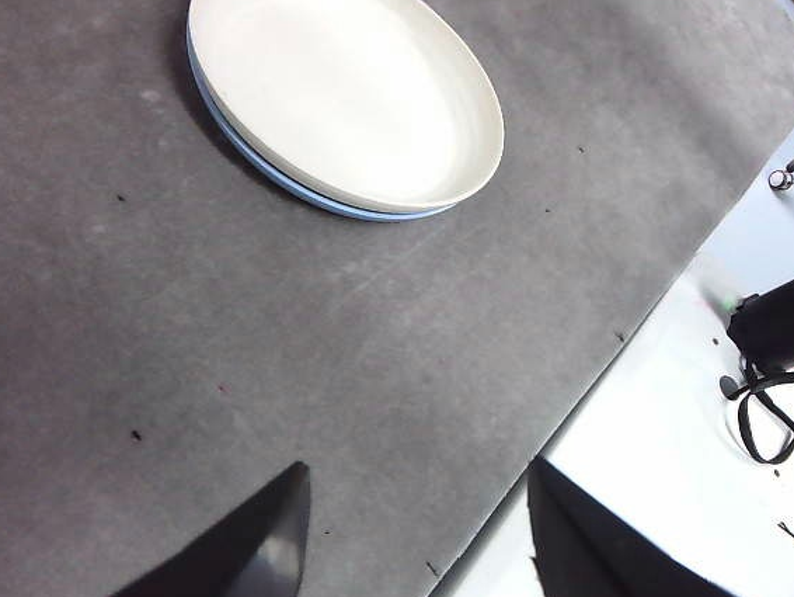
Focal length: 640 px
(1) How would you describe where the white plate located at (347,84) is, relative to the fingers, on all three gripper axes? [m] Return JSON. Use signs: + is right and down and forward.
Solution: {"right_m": -0.050, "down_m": -0.072, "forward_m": 0.342}
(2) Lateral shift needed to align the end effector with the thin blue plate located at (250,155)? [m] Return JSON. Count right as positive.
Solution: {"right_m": -0.094}
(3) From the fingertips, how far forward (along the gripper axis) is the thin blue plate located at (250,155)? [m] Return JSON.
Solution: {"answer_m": 0.252}
